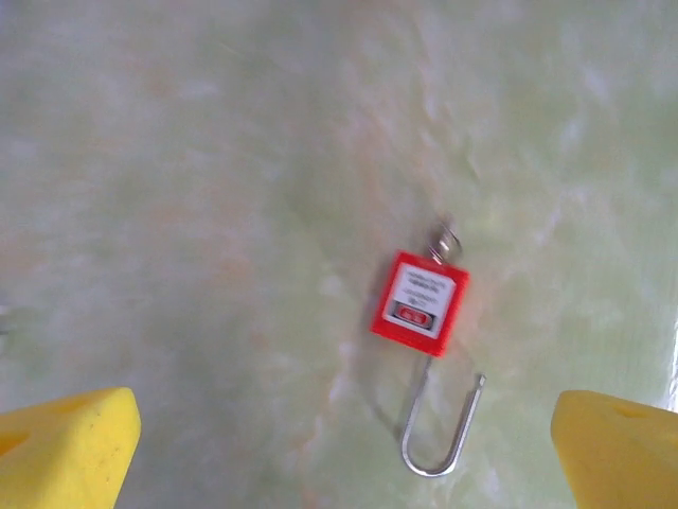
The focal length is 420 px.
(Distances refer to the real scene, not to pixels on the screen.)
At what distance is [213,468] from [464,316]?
17.0 centimetres

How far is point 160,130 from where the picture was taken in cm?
31.6

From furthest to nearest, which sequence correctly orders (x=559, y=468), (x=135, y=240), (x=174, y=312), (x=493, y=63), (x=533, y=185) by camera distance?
(x=135, y=240), (x=174, y=312), (x=493, y=63), (x=533, y=185), (x=559, y=468)

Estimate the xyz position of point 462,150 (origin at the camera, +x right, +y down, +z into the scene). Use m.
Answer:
(0.072, -0.060, 0.241)

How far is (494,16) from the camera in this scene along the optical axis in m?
0.254

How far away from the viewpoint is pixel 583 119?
0.736 ft

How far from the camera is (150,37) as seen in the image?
0.343 meters

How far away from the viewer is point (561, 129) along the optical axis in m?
0.226

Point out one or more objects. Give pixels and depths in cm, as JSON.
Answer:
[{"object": "padlock", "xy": [418, 302], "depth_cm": 20.9}, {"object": "small key", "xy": [447, 238], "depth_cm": 23.2}]

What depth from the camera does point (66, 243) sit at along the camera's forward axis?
1.048ft

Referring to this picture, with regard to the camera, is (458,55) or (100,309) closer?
(458,55)

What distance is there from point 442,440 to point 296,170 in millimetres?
180

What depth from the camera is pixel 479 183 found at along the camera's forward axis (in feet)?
0.766

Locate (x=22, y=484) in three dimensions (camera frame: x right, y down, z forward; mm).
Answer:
(-46, 34, 61)

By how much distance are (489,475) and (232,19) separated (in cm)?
34.9

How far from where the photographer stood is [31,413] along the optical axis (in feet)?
0.243

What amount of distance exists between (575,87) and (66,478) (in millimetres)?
272

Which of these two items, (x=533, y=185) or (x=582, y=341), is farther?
(x=533, y=185)
